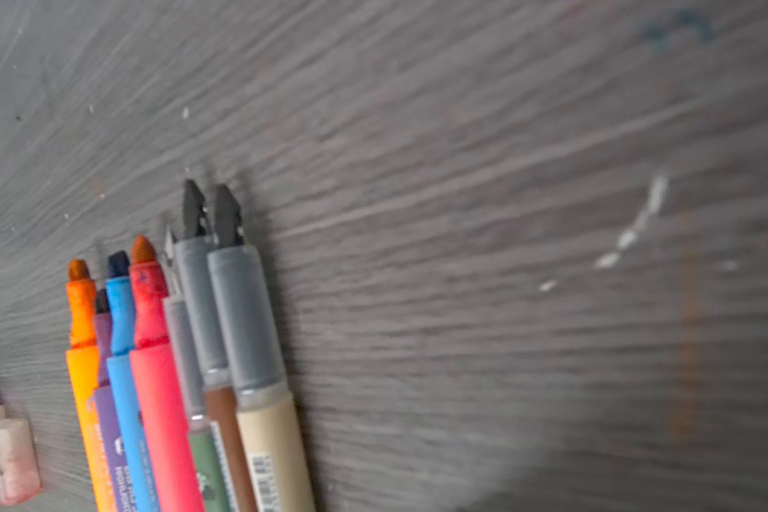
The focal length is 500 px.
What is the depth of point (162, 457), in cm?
12.5
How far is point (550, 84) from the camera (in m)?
0.063
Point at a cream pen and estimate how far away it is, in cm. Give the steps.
Pixel: (267, 419)
Endpoints: (247, 463), (304, 450)
Size in pixels = √((304 - 247)² + (463 - 450)²) = 58 px
Physical size ≈ 1.1 cm
Depth = focal length × physical size / size in pixels = 500 × 1.1 / 58 = 9.5 cm
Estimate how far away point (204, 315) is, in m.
0.107
